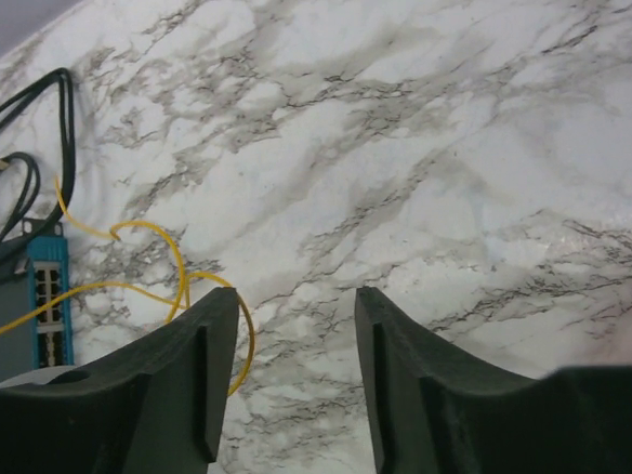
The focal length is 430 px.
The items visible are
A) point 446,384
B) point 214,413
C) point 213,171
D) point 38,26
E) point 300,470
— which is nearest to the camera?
point 446,384

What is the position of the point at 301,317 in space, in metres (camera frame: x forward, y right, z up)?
(0.328, -0.011, -0.062)

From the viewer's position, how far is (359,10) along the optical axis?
0.325m

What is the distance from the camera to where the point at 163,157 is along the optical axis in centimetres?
40.6

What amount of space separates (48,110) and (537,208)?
0.528 meters

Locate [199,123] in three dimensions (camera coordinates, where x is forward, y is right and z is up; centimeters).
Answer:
(39.0, -10.7, 10.4)

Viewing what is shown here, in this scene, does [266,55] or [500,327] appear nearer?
[500,327]

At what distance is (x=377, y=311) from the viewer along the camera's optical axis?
4.60 inches

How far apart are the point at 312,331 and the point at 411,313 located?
0.257 ft

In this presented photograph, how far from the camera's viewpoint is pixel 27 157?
1.598ft

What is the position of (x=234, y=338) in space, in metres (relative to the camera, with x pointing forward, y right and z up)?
(0.142, -0.027, -0.034)

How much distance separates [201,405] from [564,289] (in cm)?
23.2

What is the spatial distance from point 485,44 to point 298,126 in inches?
5.74

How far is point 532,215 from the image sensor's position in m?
0.262

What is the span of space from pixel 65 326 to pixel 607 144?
1.648 feet

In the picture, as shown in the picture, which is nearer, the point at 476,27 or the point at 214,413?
the point at 214,413

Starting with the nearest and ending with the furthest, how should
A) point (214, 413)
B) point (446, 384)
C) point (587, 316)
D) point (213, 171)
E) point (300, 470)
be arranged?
point (446, 384), point (214, 413), point (587, 316), point (300, 470), point (213, 171)

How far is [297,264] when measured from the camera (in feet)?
1.093

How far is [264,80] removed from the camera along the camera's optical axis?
360 millimetres

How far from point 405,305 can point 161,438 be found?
237 mm

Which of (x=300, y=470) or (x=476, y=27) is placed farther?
(x=300, y=470)

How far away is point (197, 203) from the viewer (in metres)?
0.383

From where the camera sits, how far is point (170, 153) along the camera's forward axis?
403 millimetres
